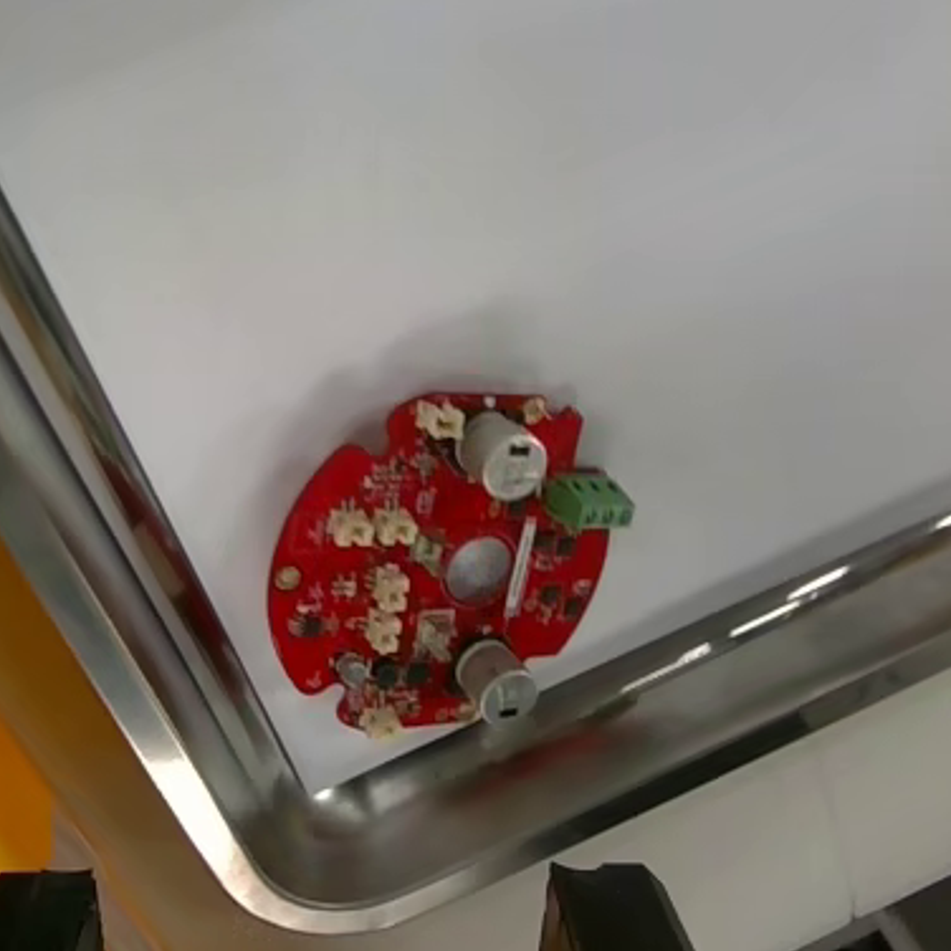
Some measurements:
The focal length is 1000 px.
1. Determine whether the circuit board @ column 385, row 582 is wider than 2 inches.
yep
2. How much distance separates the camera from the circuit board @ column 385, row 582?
0.232 metres
